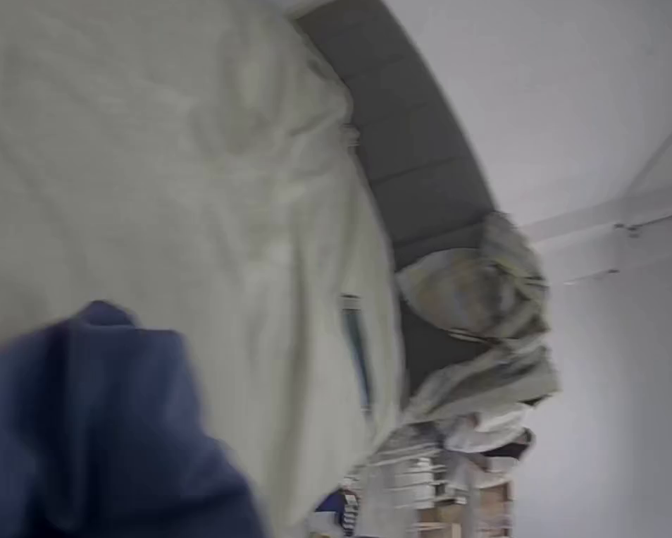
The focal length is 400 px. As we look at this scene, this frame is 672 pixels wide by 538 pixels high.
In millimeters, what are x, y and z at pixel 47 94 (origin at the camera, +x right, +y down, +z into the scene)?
(-136, -101, 161)

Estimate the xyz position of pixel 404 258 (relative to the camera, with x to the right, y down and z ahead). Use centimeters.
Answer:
(14.6, -2.5, 86.1)

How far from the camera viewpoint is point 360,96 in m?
0.976

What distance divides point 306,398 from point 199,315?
0.137 metres

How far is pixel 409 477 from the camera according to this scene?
11.034 feet

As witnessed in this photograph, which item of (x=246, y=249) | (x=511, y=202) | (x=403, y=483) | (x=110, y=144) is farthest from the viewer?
(x=511, y=202)

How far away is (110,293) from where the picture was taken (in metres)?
0.169

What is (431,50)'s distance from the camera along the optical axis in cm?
154.5

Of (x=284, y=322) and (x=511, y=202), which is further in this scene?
(x=511, y=202)

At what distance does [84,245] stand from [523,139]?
284.0 cm

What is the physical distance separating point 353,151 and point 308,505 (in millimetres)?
788

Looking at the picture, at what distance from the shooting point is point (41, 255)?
0.442 ft

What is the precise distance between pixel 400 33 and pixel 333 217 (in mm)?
703

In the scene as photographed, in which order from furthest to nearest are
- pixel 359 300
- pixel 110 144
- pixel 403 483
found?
pixel 403 483, pixel 359 300, pixel 110 144

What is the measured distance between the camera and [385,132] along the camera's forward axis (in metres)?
0.939

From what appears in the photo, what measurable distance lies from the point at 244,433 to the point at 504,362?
0.625 m

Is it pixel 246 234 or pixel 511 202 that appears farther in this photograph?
pixel 511 202

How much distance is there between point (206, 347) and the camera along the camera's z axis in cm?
23.0

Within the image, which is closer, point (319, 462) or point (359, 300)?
point (319, 462)

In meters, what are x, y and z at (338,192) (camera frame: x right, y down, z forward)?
(0.008, -0.128, 0.687)

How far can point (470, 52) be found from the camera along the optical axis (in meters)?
1.598

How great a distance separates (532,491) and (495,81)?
3.792 m

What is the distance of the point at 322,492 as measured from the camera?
13.87 inches
